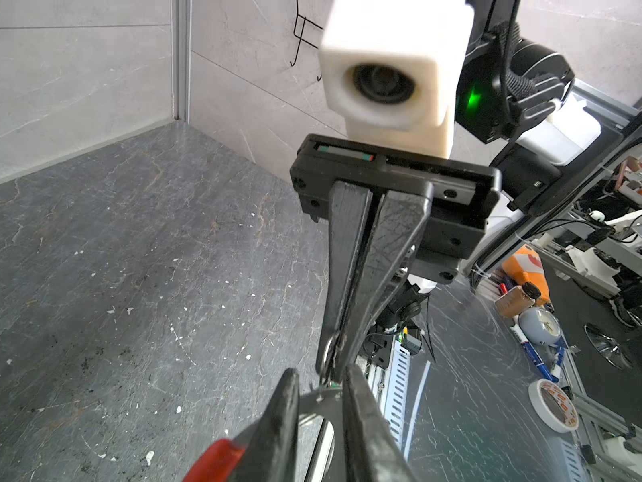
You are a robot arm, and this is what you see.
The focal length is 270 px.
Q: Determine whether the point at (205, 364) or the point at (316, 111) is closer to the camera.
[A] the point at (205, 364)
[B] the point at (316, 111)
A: A
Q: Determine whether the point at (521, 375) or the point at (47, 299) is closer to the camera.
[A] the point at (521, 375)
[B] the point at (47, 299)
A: B
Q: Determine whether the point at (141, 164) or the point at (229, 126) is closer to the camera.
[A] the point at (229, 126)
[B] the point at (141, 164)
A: B
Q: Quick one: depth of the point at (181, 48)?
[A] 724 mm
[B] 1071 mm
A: A
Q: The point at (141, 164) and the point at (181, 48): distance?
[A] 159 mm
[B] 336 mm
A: B
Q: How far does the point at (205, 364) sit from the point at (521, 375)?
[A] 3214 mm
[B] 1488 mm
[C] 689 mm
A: C
